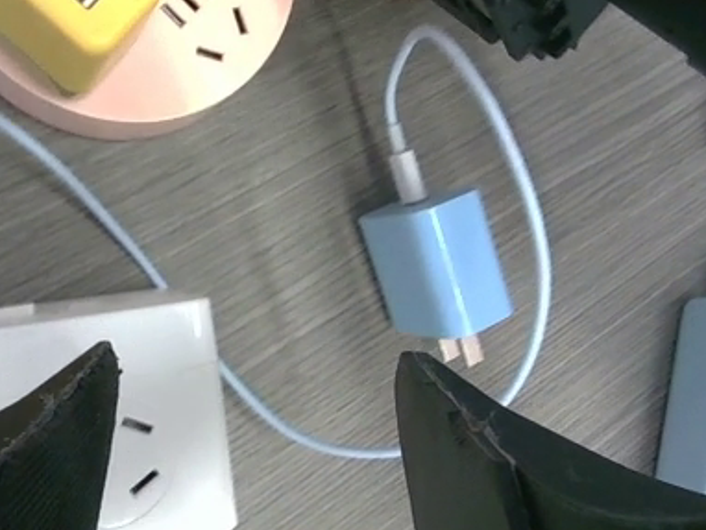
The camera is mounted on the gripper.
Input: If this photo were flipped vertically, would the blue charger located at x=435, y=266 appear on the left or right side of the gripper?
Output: right
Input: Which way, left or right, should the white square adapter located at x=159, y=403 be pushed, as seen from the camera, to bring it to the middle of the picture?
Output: right
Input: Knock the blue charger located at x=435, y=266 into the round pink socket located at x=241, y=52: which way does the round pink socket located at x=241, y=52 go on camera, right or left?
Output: left
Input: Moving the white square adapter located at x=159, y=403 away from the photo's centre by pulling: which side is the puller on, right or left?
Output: left
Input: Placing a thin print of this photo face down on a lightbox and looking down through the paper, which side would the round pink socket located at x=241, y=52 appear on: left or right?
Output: right
